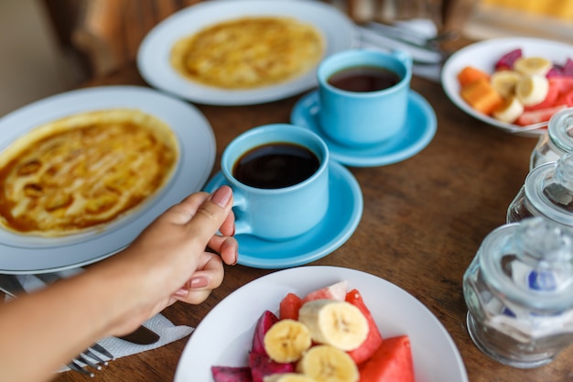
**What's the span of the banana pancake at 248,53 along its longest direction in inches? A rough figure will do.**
7 in

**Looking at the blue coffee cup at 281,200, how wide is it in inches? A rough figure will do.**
3 in

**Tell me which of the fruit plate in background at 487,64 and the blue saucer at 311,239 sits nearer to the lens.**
The blue saucer

